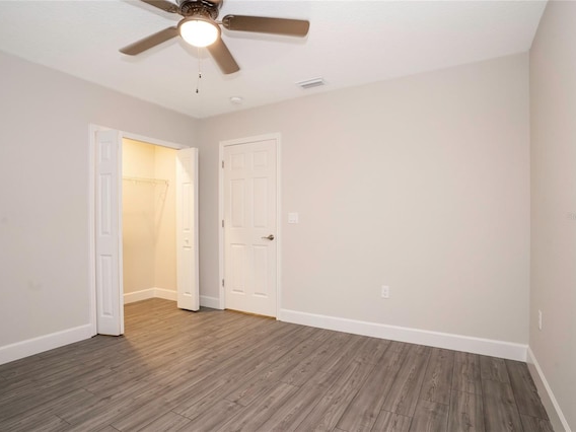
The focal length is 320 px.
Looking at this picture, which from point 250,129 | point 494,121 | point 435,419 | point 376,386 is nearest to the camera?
point 435,419

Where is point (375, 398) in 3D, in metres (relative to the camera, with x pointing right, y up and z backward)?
(0.62, -1.30, -2.31)

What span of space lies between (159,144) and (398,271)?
338 cm

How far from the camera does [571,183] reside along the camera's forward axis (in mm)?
1803

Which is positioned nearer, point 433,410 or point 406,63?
point 433,410

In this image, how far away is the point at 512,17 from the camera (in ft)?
7.86

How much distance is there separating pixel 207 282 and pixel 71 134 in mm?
2551

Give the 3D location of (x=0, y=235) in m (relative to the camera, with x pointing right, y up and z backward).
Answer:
(-2.55, -0.18, -2.77)

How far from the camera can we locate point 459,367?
278 cm

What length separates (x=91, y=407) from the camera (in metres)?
2.15

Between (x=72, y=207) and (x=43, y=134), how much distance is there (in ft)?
2.49

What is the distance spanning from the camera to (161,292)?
5210mm

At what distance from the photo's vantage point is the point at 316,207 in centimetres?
387

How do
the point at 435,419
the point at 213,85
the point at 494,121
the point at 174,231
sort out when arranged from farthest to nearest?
the point at 174,231
the point at 213,85
the point at 494,121
the point at 435,419

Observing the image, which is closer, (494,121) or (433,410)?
(433,410)

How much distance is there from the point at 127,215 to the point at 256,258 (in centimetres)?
225

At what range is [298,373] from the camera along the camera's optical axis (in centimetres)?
266

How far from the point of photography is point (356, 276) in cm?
362

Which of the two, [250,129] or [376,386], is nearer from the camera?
[376,386]

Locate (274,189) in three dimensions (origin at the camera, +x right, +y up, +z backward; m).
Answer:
(-0.18, 0.35, -4.18)

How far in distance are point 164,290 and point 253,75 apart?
12.0 feet

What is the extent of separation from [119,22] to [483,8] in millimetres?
2657

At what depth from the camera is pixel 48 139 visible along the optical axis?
3.12 metres
